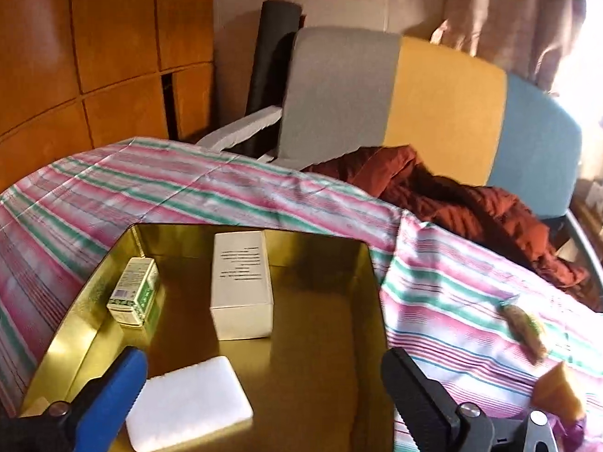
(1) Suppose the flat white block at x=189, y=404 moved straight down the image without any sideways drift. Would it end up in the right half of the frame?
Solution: no
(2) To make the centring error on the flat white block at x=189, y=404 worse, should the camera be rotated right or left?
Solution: right
